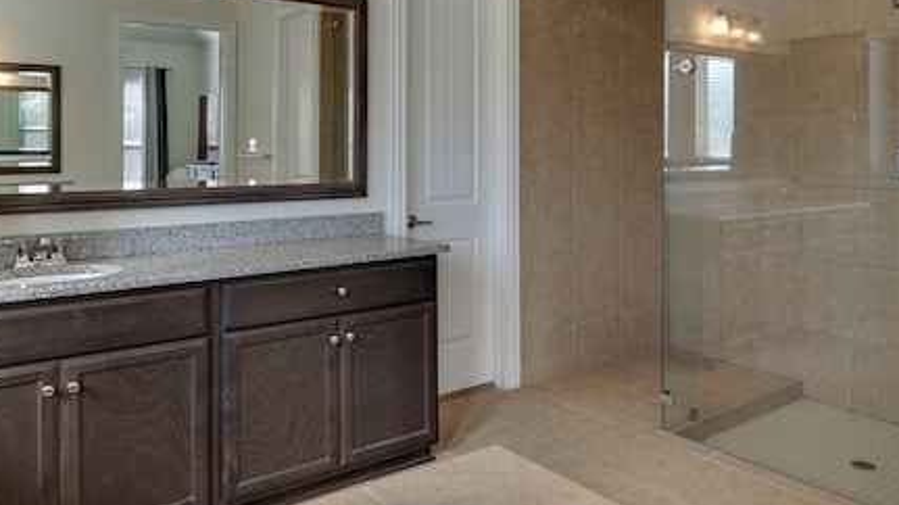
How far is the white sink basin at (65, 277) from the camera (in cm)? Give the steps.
Edges: (8, 279), (120, 271)
Physical size ≈ 34.5 cm
Size in the image = √((120 - 8)² + (279 - 271)²) = 112 px
Focal length ≈ 740 px
Depth = focal length · physical size / size in the image = 740 · 34.5 / 112 = 227.9 cm
